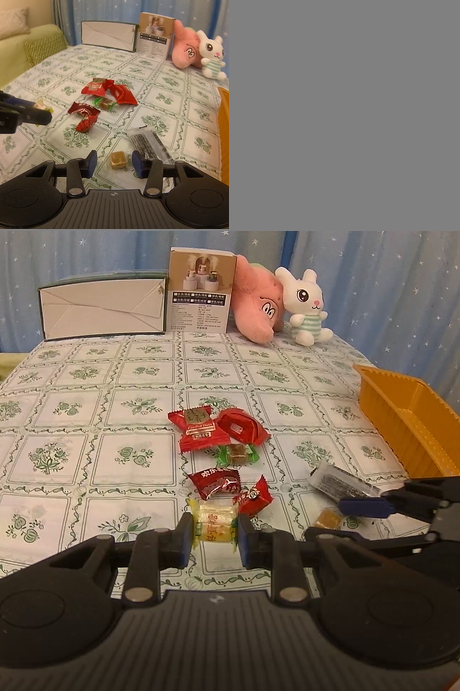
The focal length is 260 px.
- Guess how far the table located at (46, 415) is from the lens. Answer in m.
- approximately 0.28 m
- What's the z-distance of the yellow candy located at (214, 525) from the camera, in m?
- approximately 0.14 m
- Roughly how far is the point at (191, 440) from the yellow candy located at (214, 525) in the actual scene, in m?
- approximately 0.13 m
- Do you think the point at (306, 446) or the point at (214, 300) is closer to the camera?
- the point at (306, 446)
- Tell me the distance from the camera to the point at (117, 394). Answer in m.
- approximately 0.32 m
